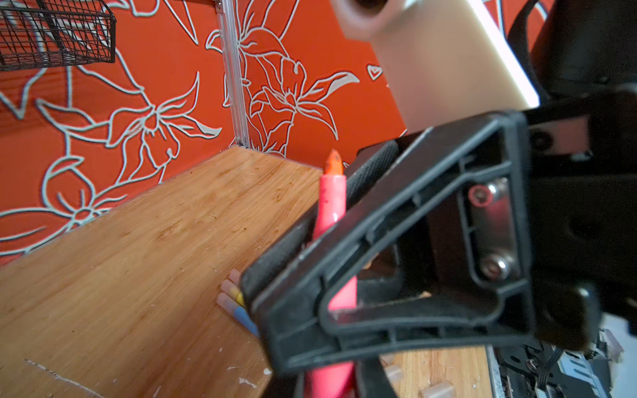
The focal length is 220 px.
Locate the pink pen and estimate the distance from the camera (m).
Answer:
(333, 199), 0.073 m

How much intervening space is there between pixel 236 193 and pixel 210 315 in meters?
0.29

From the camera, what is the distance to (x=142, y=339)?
11.80 inches

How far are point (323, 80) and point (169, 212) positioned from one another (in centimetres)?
48.6

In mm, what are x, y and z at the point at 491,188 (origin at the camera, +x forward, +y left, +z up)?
(61, -48, 3)

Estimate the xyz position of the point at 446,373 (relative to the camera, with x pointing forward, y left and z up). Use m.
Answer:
(0.281, -0.159, -0.203)

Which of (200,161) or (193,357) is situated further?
(200,161)

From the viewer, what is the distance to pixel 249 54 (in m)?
0.66

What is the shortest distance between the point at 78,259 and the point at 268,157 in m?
0.45

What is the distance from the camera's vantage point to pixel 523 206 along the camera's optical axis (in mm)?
62

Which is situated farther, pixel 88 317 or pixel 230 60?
pixel 230 60

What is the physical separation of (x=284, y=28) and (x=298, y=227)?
677 millimetres

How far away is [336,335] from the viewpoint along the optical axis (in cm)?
5.5

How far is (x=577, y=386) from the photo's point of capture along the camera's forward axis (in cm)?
27.5

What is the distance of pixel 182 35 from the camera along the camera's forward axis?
54.8 centimetres

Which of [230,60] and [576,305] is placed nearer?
[576,305]

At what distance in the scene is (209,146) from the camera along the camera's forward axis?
2.335ft

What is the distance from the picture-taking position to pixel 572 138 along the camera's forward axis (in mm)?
60
